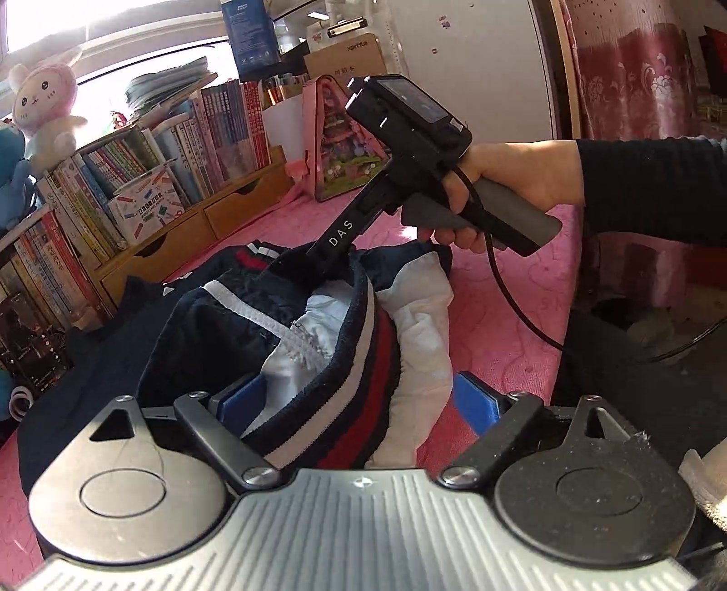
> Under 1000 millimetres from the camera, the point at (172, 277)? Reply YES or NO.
YES.
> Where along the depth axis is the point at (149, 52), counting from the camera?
That's 540 millimetres.
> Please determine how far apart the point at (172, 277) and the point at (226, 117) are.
The distance is about 370 millimetres.
